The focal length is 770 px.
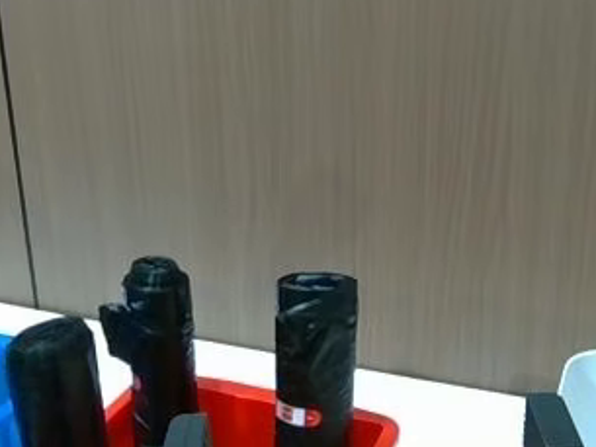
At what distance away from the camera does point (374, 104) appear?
0.578 metres

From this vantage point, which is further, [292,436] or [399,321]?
[399,321]

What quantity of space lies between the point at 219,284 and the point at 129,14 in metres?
0.241

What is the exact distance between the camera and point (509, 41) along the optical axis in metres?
0.525

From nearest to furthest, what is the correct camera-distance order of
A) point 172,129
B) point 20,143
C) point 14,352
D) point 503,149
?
point 14,352 → point 503,149 → point 172,129 → point 20,143

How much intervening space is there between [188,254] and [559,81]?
348 mm

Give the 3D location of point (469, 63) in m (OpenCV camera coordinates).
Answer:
(0.124, -0.115, 0.541)

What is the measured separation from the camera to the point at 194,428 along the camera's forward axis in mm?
155

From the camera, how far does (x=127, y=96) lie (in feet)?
2.153

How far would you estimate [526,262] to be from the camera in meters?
0.576

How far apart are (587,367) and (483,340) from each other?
0.171 meters

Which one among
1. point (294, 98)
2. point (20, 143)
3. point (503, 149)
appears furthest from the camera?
point (20, 143)

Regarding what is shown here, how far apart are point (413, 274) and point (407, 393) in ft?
0.322

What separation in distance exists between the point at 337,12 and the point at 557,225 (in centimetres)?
22.7

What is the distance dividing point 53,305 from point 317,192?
308mm

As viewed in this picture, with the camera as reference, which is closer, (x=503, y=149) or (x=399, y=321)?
(x=503, y=149)

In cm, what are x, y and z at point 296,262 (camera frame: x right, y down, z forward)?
(-0.1, 3.2, 65.1)

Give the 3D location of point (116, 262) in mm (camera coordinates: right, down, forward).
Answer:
(-165, 35, 721)

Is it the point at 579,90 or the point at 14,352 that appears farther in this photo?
the point at 579,90

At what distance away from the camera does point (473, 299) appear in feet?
1.978

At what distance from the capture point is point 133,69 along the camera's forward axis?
0.645 meters

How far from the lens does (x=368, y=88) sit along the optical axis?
575 mm

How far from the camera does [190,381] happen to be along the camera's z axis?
0.478 metres
